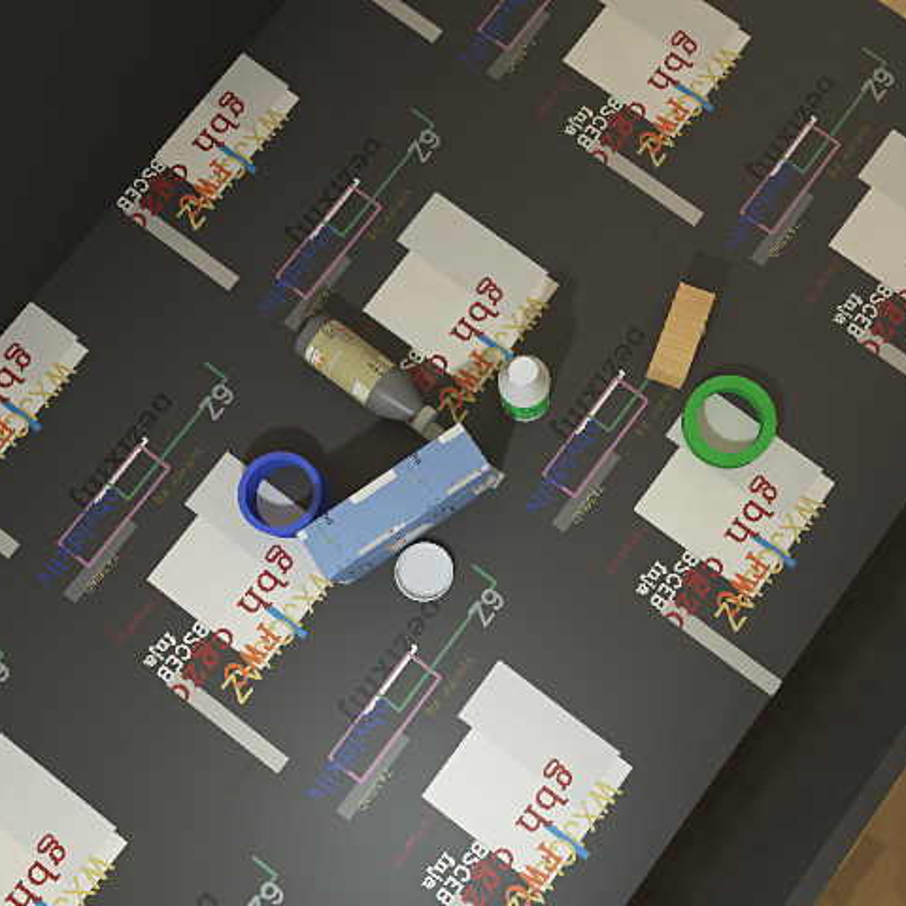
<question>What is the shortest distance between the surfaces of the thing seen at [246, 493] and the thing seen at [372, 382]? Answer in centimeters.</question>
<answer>8.9</answer>
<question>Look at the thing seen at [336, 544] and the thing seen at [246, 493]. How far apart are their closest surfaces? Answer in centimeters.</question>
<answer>1.8</answer>
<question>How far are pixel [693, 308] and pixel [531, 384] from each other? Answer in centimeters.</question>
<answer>22.2</answer>
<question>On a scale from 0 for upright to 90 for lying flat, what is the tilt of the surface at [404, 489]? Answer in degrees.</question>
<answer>90</answer>
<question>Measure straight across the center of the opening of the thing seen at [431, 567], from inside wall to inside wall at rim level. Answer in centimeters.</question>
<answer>6.2</answer>
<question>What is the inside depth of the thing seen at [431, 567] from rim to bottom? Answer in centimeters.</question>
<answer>1.1</answer>
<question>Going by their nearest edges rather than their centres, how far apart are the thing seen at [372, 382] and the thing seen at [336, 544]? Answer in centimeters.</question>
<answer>3.4</answer>
